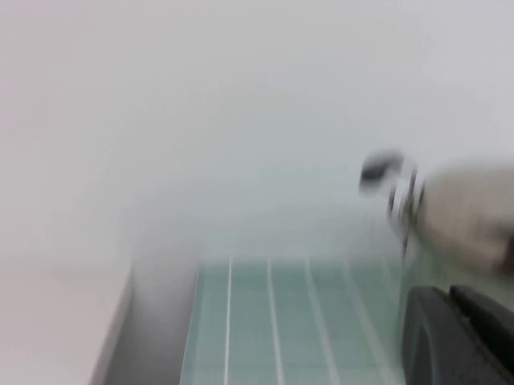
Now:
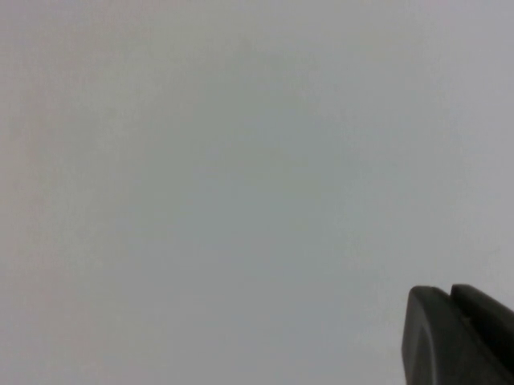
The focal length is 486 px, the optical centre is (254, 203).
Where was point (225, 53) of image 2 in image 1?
out of view
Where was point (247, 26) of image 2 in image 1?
out of view
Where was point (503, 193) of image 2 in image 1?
out of view
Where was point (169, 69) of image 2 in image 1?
out of view
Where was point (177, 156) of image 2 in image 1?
out of view
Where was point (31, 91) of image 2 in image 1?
out of view
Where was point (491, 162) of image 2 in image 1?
out of view
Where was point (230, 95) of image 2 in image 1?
out of view
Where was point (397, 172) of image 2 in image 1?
out of view
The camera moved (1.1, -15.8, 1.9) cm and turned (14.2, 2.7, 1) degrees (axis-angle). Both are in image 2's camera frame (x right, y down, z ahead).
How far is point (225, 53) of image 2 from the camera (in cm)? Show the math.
Match in image 1: out of view, so can't triangulate
Depth ≈ 42.4 cm
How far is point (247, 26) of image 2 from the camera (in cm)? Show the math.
Match in image 1: out of view, so can't triangulate
Depth ≈ 42.1 cm
